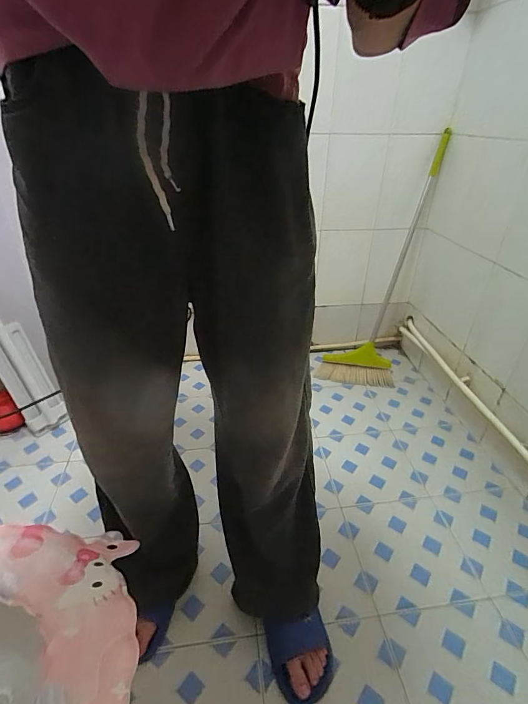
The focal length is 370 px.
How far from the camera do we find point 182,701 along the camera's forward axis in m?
0.651

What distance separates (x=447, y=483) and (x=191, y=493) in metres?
0.724

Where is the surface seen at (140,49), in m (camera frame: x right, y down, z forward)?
(-0.078, -0.190, 0.232)

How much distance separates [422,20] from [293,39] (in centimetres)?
10.0

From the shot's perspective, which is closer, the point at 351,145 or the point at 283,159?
the point at 283,159

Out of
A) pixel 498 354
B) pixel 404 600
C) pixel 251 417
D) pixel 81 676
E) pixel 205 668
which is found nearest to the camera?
pixel 81 676

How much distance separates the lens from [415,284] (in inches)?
59.18

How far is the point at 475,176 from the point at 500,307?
40.6 centimetres

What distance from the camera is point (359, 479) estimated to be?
1.065m

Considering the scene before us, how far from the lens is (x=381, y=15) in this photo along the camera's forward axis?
24.8 centimetres

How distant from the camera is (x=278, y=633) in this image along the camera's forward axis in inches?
28.48

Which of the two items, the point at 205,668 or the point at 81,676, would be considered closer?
the point at 81,676

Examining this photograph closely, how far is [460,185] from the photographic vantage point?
1.165m

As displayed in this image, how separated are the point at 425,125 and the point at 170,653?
1.568 m

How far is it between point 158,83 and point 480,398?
1178mm

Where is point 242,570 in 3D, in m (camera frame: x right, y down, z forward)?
(-0.040, 0.407, 0.690)

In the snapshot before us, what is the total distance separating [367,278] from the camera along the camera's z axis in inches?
56.25

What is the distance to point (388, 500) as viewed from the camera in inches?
39.59

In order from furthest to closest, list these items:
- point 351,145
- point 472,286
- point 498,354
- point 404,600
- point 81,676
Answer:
1. point 351,145
2. point 472,286
3. point 498,354
4. point 404,600
5. point 81,676

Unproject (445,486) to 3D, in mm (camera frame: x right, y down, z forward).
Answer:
(512, 378, 1042)

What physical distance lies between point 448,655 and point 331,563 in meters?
0.263

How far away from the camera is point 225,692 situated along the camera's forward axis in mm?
663

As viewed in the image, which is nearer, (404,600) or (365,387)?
(404,600)
